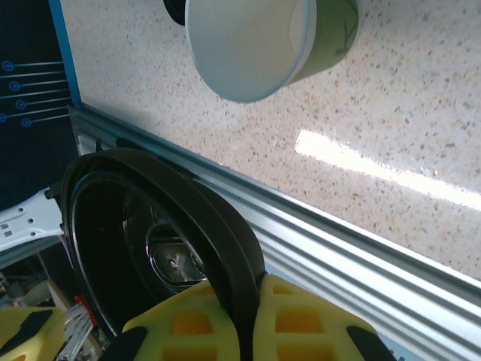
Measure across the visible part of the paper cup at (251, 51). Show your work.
Actual span ≈ 11.2 cm
Edge pixels: (190, 51), (347, 51)
Apparent span = 347 - 190 = 157 px
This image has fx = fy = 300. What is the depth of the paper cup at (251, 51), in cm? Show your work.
Distance from the camera = focal length × actual span / apparent span = 300 × 11.2 / 157 = 21.4 cm
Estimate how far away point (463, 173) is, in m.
0.211
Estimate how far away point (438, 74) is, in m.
0.200
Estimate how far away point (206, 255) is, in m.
0.067
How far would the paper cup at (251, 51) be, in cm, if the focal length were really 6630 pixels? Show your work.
Distance from the camera = focal length × actual span / apparent span = 6630 × 11.2 / 157 = 473.0 cm
